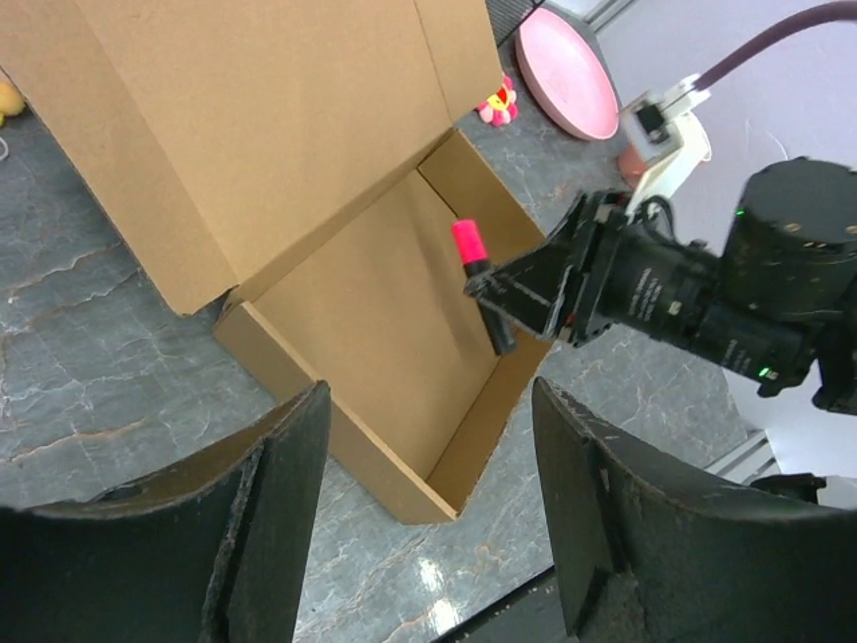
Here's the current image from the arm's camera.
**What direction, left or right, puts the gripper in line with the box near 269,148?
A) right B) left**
B

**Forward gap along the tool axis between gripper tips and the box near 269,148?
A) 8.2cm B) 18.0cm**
B

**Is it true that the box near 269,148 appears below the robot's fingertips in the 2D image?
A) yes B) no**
B

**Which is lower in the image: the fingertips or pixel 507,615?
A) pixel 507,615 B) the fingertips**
A

